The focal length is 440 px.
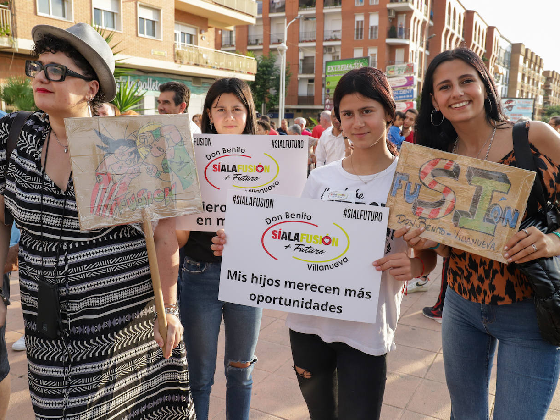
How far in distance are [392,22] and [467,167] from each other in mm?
42274

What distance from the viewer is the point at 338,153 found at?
20.7 ft

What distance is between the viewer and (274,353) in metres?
3.76

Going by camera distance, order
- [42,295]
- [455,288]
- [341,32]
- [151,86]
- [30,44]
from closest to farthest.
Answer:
[42,295] < [455,288] < [30,44] < [151,86] < [341,32]

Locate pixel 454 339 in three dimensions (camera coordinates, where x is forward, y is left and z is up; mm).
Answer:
(1938, -769, -572)

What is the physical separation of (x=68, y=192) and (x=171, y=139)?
448 millimetres

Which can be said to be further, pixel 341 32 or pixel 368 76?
pixel 341 32

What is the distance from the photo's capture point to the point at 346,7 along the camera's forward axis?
3925 centimetres

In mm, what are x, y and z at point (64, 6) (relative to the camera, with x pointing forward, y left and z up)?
(15762, 7722, 7303)

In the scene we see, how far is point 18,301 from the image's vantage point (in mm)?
4846

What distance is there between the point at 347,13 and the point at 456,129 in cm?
4158

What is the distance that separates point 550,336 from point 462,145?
849 millimetres

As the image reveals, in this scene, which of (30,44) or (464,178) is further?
(30,44)

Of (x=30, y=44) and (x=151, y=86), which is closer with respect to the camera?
(x=30, y=44)

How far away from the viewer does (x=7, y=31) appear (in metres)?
13.7

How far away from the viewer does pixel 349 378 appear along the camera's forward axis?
1.90m

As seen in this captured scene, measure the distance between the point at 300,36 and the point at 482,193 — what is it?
4319cm

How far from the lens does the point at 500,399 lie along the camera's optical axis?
176 centimetres

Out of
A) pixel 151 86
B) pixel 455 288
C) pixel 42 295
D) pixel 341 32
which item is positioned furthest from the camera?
pixel 341 32

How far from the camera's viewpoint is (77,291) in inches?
66.0

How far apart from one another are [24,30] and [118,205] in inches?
636

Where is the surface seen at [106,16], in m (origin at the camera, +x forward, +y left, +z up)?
(17.17, 6.80, 7.58)

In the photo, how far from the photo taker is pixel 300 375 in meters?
2.04
